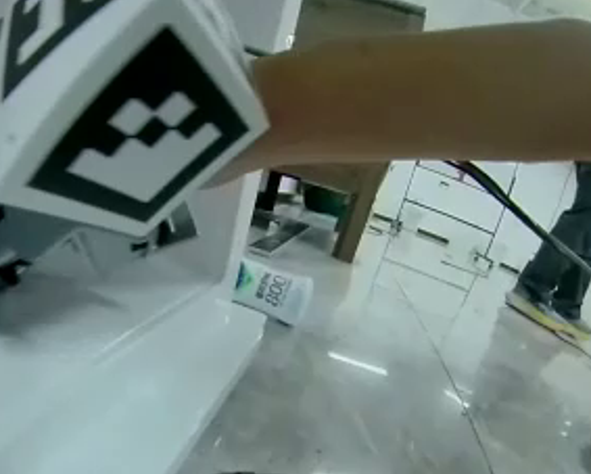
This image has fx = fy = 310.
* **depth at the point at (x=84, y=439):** 10.2 centimetres
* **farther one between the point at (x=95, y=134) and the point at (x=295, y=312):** the point at (x=295, y=312)
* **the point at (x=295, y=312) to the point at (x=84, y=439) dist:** 30.4 centimetres
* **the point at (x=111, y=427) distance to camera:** 11.6 centimetres
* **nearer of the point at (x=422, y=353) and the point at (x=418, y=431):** the point at (x=418, y=431)
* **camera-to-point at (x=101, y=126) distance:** 8.5 centimetres
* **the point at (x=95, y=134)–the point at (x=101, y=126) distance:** 0.3 centimetres
